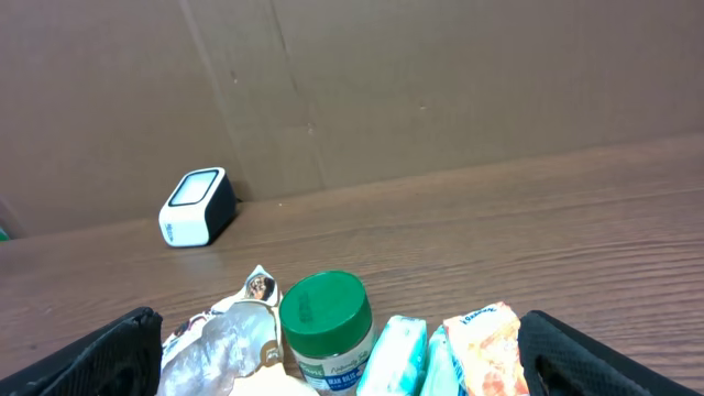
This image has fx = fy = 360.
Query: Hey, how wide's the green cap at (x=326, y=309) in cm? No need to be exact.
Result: 6
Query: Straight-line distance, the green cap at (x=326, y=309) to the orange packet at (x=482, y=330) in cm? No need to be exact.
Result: 11
